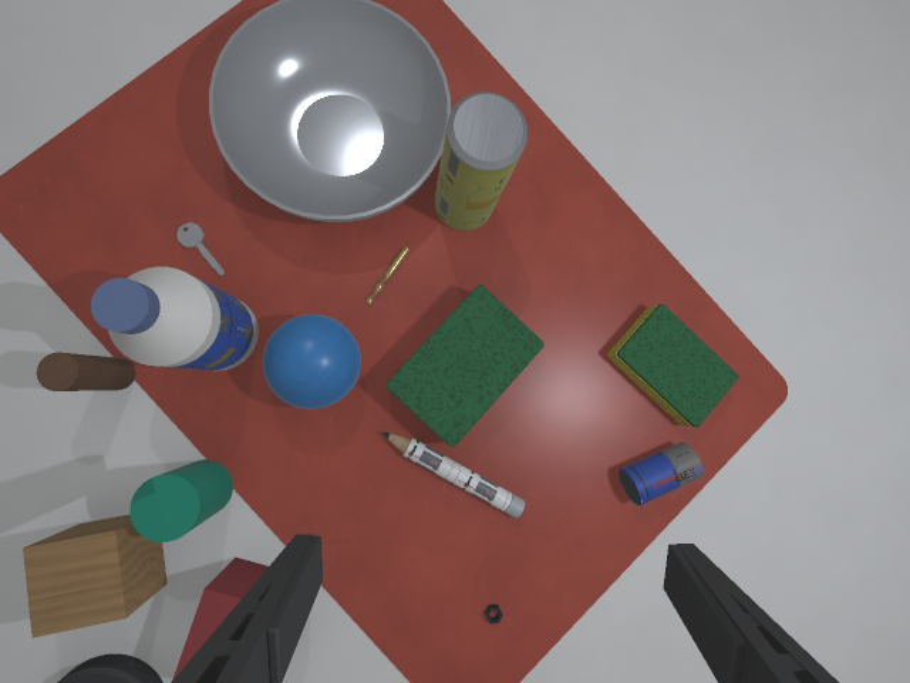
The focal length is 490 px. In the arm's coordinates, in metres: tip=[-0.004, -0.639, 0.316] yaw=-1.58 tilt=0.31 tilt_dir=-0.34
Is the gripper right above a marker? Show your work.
Marker: at (458, 474)
Going straight down, the gripper lands at: (428, 434)
Offset right in the picture ≈ 0.024 m
Offset up in the picture ≈ -0.031 m
Picture right, in the arm's axes = (cos(yaw), sin(yaw)) = (cos(-1.58), sin(-1.58)) = (-0.009, -1.000)
Picture up, in the arm's axes = (-sin(yaw), cos(yaw)) = (1.000, -0.009)
Move = offset right × picture right + offset up × picture up = 0.024 × (-0.009, -1.000) + (-0.031) × (1.000, -0.009) = (-0.031, -0.024) m
Goal = tip + move = (-0.004, -0.639) + (-0.031, -0.024) = (-0.035, -0.663) m
Distance to move = √((-0.031)² + (-0.024)²) = 0.039 m
Lined up (within 0.02 m)? 0.039 ≥ 0.02, so no
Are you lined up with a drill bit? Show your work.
Drill bit: at (388, 273)
Going straight down, the gripper lands at: (428, 434)
Offset right in the picture ≈ -0.038 m
Offset up in the picture ≈ 0.139 m
Picture right, in the arm's axes = (cos(yaw), sin(yaw)) = (cos(-1.58), sin(-1.58)) = (-0.009, -1.000)
Picture up, in the arm's axes = (-sin(yaw), cos(yaw)) = (1.000, -0.009)
Move = offset right × picture right + offset up × picture up = -0.038 × (-0.009, -1.000) + 0.139 × (1.000, -0.009) = (0.139, 0.037) m
Goal = tip + move = (-0.004, -0.639) + (0.139, 0.037) = (0.135, -0.602) m
Distance to move = √(0.139² + 0.037²) = 0.144 m
Lined up (within 0.02 m)? 0.144 ≥ 0.02, so no
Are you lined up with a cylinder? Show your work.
Cylinder: at (179, 500)
Going straight down, the gripper lands at: (428, 434)
Offset right in the picture ≈ -0.174 m
Offset up in the picture ≈ -0.040 m
Picture right, in the arm's axes = (cos(yaw), sin(yaw)) = (cos(-1.58), sin(-1.58)) = (-0.009, -1.000)
Picture up, in the arm's axes = (-sin(yaw), cos(yaw)) = (1.000, -0.009)
Move = offset right × picture right + offset up × picture up = -0.174 × (-0.009, -1.000) + (-0.040) × (1.000, -0.009) = (-0.038, 0.174) m
Goal = tip + move = (-0.004, -0.639) + (-0.038, 0.174) = (-0.042, -0.465) m
Distance to move = √((-0.038)² + 0.174²) = 0.178 m
Lined up (within 0.02 m)? 0.178 ≥ 0.02, so no
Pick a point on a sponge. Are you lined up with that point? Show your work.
Sponge: at (465, 366)
Going straight down, the gripper lands at: (428, 434)
Offset right in the picture ≈ 0.026 m
Offset up in the picture ≈ 0.058 m
Picture right, in the arm's axes = (cos(yaw), sin(yaw)) = (cos(-1.58), sin(-1.58)) = (-0.009, -1.000)
Picture up, in the arm's axes = (-sin(yaw), cos(yaw)) = (1.000, -0.009)
Move = offset right × picture right + offset up × picture up = 0.026 × (-0.009, -1.000) + 0.058 × (1.000, -0.009) = (0.058, -0.027) m
Goal = tip + move = (-0.004, -0.639) + (0.058, -0.027) = (0.054, -0.666) m
Distance to move = √(0.058² + (-0.027)²) = 0.064 m
Lined up (within 0.02 m)? 0.064 ≥ 0.02, so no
